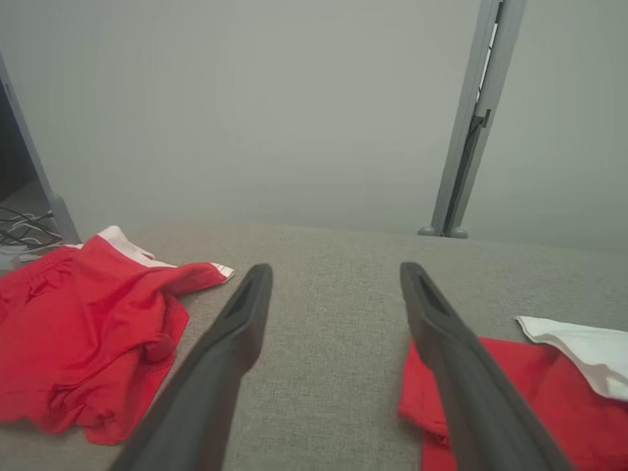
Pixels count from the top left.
- How far does the spot at 234,125 lie from the point of view of this shot? Use centimetres.
= 69.7
- Give a pixel on any garment, and its distance along the optical axis in centimetres. Not visible? Then just say None.
= 576,418, 17.6cm
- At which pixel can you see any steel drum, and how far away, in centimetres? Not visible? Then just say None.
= None
- Please determine how far apart the spot at 549,354 and the spot at 365,414 are. Use centimetres.
= 16.1
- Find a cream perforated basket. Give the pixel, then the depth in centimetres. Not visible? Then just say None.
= None
